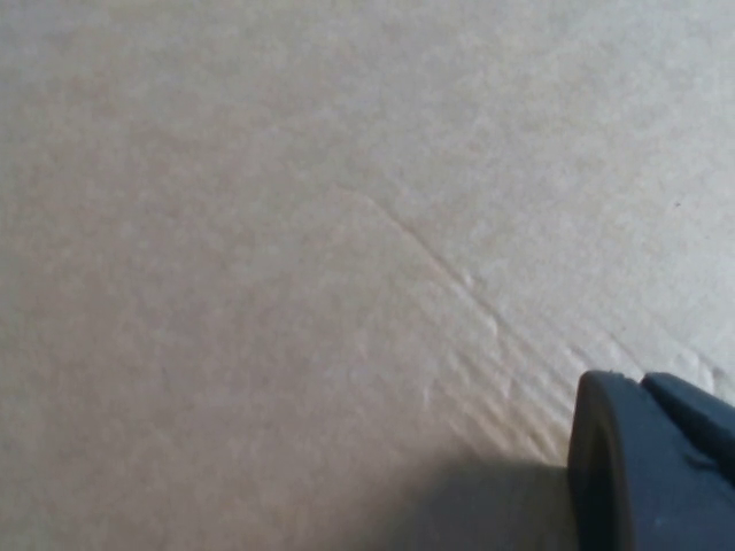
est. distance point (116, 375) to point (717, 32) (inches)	6.9
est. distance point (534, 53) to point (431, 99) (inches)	1.3
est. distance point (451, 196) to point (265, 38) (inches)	2.2
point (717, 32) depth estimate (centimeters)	19.1
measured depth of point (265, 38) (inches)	6.2
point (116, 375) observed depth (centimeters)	11.5
